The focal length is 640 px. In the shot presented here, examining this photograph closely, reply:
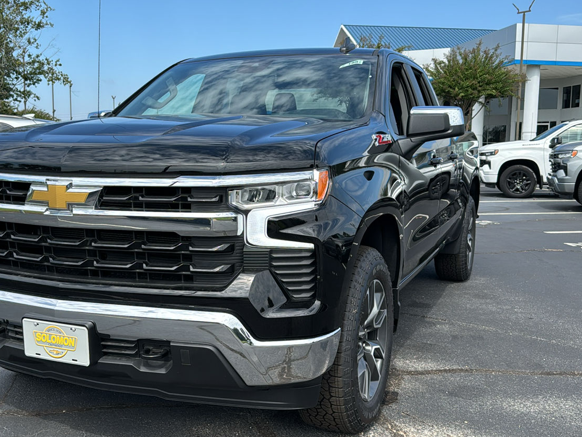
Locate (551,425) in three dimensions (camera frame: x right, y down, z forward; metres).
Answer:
(1.20, 0.96, 3.01)

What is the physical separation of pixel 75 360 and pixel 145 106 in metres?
1.98

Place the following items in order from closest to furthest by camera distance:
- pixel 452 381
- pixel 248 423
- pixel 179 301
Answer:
pixel 179 301
pixel 248 423
pixel 452 381

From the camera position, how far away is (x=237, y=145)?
2385 mm

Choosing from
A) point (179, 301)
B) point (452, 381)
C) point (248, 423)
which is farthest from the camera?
point (452, 381)

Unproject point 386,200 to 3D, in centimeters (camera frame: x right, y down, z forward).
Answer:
(44, -8, 296)

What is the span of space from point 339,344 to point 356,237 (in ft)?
1.40

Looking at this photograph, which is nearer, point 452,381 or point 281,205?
point 281,205

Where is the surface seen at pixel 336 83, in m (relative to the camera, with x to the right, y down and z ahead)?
(0.26, -0.78, 3.71)

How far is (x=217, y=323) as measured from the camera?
221 cm

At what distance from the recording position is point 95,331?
2312 mm

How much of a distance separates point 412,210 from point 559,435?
130cm

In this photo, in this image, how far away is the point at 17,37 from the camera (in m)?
23.0

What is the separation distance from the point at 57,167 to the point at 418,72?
3.29 meters

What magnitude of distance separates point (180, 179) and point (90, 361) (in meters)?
0.75

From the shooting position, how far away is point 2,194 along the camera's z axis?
2513mm

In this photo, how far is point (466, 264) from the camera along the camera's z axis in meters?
5.97

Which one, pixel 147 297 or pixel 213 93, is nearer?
pixel 147 297

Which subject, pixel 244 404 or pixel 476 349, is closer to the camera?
pixel 244 404

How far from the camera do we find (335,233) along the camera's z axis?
7.90ft

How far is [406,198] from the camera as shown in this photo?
11.0 feet

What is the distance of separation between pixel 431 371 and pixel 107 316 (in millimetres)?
2096

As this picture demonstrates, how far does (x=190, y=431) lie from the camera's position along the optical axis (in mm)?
2842
